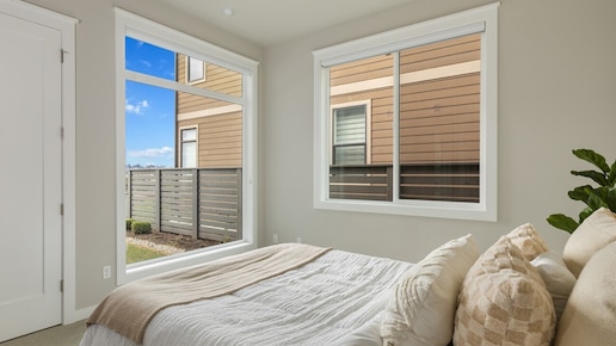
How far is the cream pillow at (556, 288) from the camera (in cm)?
111.4
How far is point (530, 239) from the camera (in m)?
1.647
